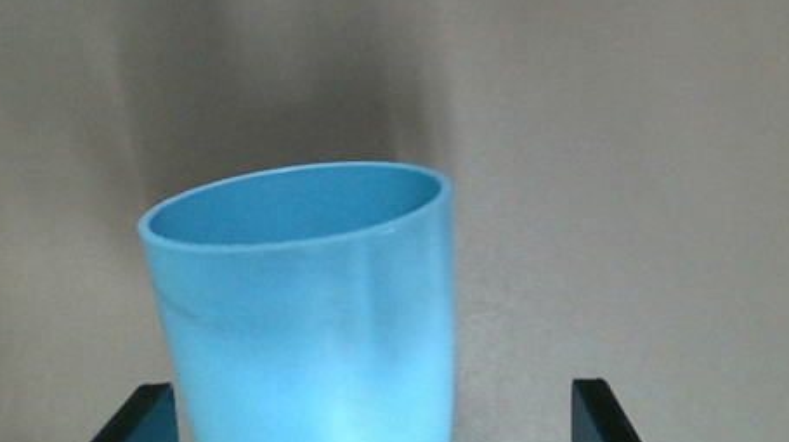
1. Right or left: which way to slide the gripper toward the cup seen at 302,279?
left
